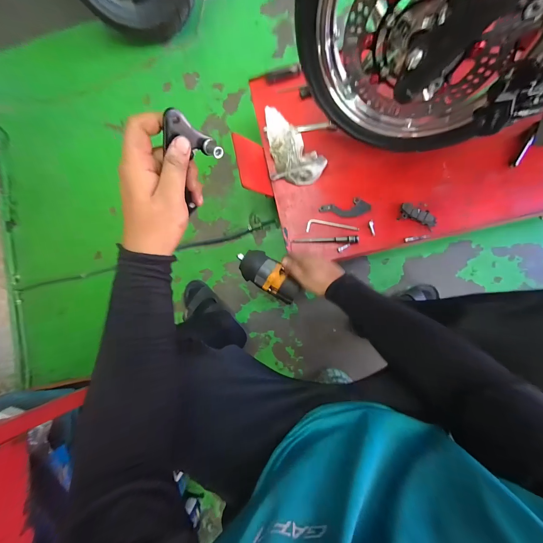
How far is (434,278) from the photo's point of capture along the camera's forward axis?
0.788m

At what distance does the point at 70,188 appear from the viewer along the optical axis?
1.036 meters

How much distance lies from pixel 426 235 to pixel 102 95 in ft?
4.148

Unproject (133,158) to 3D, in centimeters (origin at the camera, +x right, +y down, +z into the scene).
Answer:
(-12.6, -10.2, 22.6)

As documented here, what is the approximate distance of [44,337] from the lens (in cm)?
92.2

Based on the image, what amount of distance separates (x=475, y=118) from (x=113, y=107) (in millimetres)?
1210

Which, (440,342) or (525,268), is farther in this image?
(525,268)

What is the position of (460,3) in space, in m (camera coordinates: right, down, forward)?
(0.270, -0.384, 0.356)

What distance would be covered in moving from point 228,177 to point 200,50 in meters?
0.545

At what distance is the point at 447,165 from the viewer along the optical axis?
2.084 feet

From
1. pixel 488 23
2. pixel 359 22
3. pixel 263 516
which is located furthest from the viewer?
pixel 359 22

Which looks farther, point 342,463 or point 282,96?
point 282,96

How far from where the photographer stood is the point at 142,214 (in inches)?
9.45

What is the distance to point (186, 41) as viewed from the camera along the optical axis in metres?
0.978

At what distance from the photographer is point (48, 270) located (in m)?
0.991

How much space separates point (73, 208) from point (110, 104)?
45.5 centimetres

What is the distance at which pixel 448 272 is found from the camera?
781 mm

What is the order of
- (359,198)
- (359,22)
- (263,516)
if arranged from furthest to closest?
(359,198) → (359,22) → (263,516)

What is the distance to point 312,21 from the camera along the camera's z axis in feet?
1.526

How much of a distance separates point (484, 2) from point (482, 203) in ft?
1.490

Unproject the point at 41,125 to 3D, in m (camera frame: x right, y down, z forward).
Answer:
(-0.856, -0.543, 0.927)

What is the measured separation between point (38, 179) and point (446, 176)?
4.602 feet
